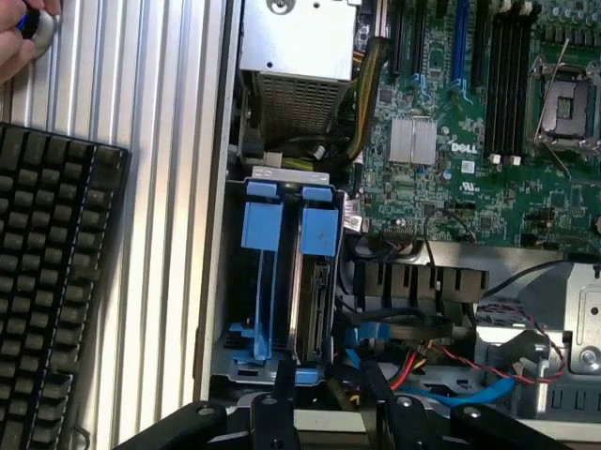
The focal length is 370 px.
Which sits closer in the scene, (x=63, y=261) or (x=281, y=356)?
(x=281, y=356)

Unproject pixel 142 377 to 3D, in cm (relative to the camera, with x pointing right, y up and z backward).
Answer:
(-15.4, -14.5, -35.9)

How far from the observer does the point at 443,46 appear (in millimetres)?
355

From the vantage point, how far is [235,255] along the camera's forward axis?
239 millimetres

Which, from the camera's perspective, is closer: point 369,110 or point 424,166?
point 369,110

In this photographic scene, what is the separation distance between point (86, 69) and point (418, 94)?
319mm

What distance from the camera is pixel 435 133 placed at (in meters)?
0.34

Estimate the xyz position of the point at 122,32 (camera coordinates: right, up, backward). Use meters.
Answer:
(-0.171, 0.191, -0.354)

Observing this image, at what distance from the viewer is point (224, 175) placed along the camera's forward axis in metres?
0.20

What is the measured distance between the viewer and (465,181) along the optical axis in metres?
0.36

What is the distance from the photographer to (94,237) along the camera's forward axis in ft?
1.04

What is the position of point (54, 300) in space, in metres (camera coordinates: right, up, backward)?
(-0.213, -0.062, -0.319)

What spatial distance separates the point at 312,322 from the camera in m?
0.21

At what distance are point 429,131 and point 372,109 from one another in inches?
3.88

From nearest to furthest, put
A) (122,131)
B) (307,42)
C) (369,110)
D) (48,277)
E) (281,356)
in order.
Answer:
(307,42) < (281,356) < (369,110) < (48,277) < (122,131)

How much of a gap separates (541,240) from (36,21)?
50.3cm

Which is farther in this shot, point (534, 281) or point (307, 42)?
point (534, 281)

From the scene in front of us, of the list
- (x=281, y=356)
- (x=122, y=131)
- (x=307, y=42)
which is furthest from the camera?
(x=122, y=131)

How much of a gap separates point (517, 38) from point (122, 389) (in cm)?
51.7

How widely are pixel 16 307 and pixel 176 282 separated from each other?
0.433 ft

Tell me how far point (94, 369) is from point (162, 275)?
11.2 cm

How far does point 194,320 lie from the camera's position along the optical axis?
0.36 m

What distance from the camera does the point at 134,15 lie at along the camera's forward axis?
0.35 meters
